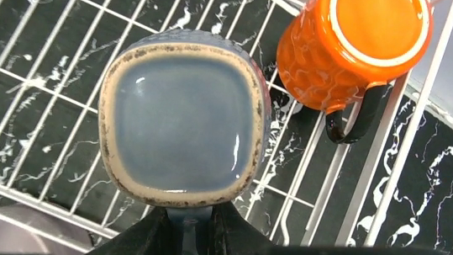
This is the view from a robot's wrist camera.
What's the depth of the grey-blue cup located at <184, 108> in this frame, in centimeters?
The grey-blue cup located at <184, 108> sits about 8.7 cm away.
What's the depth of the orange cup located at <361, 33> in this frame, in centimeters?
The orange cup located at <361, 33> sits about 21.3 cm away.
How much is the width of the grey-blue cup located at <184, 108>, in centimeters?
I'd estimate 4.7 cm.
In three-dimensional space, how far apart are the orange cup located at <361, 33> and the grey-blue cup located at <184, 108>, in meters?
Around 0.178 m.
